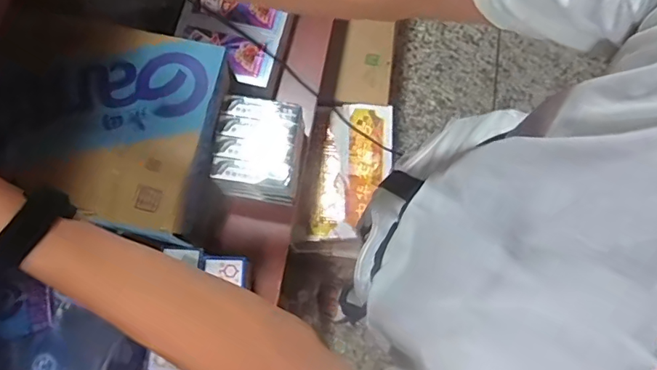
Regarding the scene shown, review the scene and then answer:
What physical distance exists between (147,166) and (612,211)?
1.969 ft

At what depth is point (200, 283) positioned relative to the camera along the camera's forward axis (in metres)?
0.390

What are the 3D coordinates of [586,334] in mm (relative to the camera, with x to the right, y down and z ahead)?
(124, 72, 246)

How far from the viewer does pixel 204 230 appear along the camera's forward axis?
0.878m

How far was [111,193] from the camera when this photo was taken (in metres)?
0.695

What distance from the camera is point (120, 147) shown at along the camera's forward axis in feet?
2.327

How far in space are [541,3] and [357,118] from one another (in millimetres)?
854

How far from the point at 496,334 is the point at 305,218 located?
2.584ft

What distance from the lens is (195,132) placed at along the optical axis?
2.354ft

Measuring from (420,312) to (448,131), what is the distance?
12.62 inches

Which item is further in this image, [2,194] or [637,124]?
[2,194]

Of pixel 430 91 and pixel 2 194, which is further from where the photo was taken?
pixel 430 91

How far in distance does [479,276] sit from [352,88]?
85.5 centimetres

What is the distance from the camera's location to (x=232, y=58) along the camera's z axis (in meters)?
0.904

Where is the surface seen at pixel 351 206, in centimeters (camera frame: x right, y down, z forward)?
(5.0, 4.7, 109.7)

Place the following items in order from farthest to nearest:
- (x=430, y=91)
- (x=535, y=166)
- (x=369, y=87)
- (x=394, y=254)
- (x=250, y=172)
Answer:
1. (x=430, y=91)
2. (x=369, y=87)
3. (x=250, y=172)
4. (x=394, y=254)
5. (x=535, y=166)

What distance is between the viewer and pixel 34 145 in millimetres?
689

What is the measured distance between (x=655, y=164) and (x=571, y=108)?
0.255 feet

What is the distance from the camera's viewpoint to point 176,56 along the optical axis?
755mm

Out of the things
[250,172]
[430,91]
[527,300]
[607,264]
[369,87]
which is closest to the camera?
[607,264]

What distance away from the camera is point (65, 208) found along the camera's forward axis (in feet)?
2.242

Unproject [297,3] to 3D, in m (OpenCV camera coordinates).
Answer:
(-0.024, -0.142, 0.387)
